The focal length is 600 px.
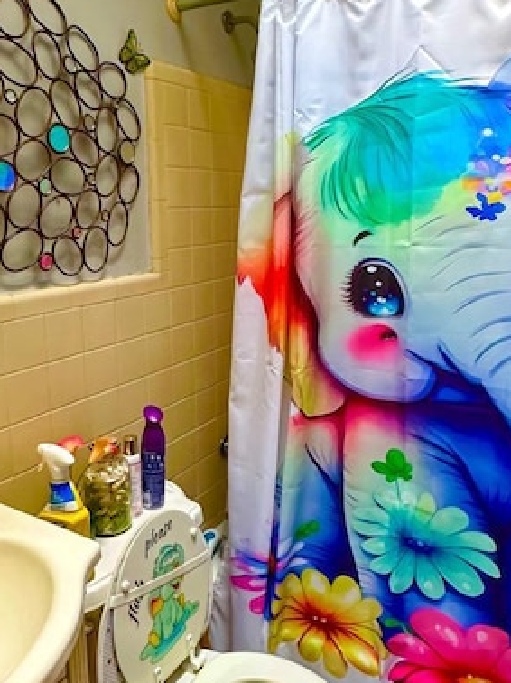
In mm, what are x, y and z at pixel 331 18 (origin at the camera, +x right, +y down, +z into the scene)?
(174, -751, 1356)

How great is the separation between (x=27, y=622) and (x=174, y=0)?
4.70 feet

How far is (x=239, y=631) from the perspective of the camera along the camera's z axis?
1687 millimetres

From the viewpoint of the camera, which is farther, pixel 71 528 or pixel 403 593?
pixel 403 593

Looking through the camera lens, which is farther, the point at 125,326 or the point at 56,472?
the point at 125,326

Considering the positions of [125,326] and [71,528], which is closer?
[71,528]

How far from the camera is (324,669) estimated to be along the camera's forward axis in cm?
159

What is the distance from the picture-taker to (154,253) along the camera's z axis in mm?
1543

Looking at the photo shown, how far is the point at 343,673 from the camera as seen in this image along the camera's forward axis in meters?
1.57

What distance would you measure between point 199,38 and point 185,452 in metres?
1.16

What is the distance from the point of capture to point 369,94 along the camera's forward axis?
1338 millimetres

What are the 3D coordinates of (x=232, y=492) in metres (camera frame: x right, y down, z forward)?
(-0.07, 0.40, 1.64)

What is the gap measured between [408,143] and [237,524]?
3.45 ft

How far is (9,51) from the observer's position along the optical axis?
44.4 inches

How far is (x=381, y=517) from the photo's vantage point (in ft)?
4.76

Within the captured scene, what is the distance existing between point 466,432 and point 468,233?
432 mm

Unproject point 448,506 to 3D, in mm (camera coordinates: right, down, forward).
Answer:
(431, 364, 1381)

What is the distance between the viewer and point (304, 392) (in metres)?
1.50

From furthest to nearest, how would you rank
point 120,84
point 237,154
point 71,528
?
point 237,154 > point 120,84 > point 71,528

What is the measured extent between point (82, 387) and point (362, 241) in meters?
0.72

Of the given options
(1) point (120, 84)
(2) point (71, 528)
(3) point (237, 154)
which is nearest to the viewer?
(2) point (71, 528)

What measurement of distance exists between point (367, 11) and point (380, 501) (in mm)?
1124

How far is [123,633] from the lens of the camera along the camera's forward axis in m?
1.18
